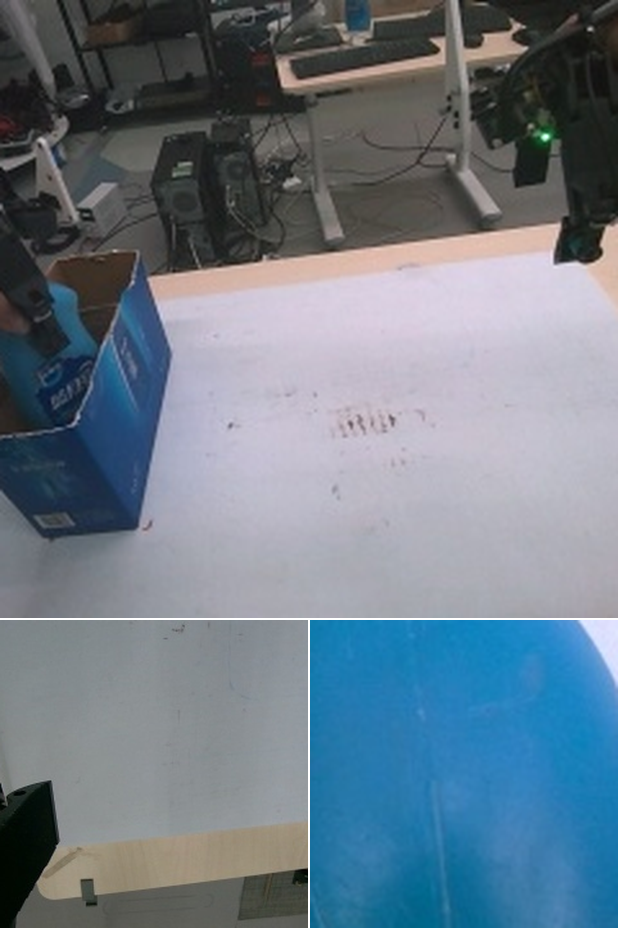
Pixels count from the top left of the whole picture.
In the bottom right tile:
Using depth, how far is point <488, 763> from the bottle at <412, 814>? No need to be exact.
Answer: About 1 cm.
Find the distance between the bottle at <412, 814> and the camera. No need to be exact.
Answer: About 7 cm.
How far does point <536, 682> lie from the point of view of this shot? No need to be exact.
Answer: About 8 cm.
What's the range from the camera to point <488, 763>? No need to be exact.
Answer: About 7 cm.
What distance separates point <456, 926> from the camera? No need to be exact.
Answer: About 6 cm.
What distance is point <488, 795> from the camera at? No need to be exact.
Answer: About 7 cm.
